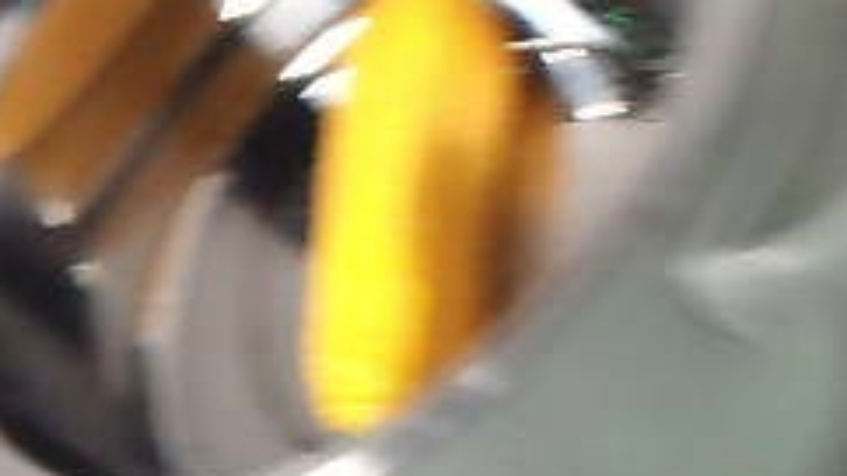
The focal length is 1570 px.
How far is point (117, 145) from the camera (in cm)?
42.1
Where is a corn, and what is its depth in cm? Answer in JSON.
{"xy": [404, 208], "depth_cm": 36.9}
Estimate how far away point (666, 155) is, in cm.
26.5
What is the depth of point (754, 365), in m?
0.292
